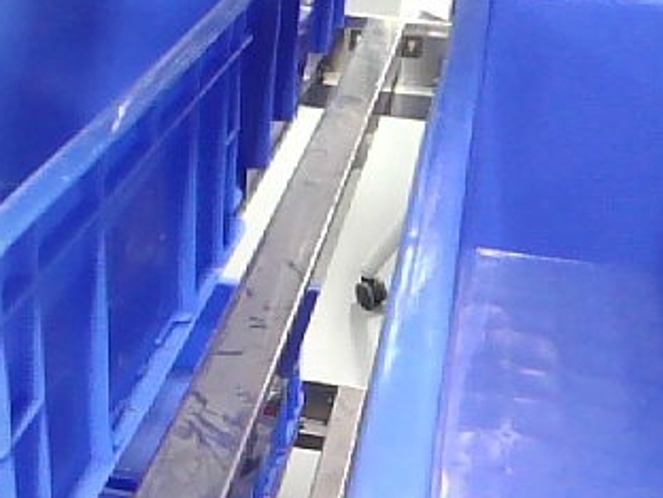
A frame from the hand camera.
Q1. Does the larger blue bin at (x=634, y=98) sit beyond the 45 centimetres mark from the camera?
A1. yep

Q2. Does the steel divider rail at (x=275, y=288) sit beyond the 30 centimetres mark from the camera?
A2. yep

Q3. Does the spot at (x=183, y=28) sit beyond the 30 centimetres mark from the camera?
A3. yep

Q4. Does the spot at (x=234, y=115) sit beyond the 81 centimetres mark from the camera?
A4. nope

Q5. Does the spot at (x=604, y=203) sit beyond the 30 centimetres mark from the camera?
A5. yep

Q6. Does the spot at (x=559, y=445) sit beyond the 20 centimetres mark from the camera?
A6. yep

Q7. How much is the distance from the spot at (x=604, y=203) to the steel divider rail at (x=275, y=288) in centimetres?
A7. 19.9

